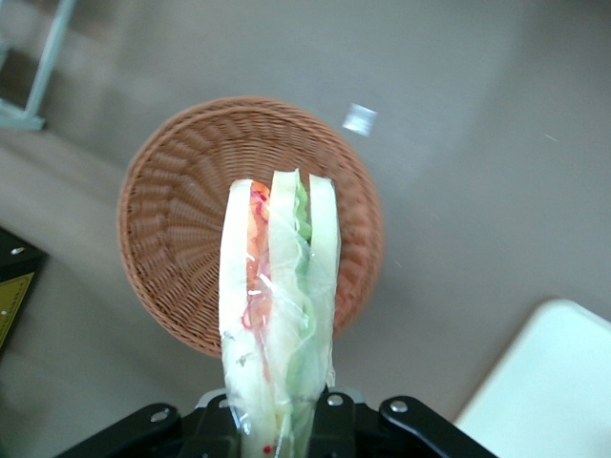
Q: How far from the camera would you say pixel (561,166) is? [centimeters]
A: About 41.8 cm from the camera.
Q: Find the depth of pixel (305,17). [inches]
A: Its depth is about 16.3 in.
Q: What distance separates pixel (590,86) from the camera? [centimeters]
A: Estimated at 40.2 cm.
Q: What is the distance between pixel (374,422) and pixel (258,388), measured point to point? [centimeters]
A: Around 3.6 cm.
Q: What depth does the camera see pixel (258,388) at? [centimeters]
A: Roughly 11.1 cm.
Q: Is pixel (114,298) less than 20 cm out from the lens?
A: No.
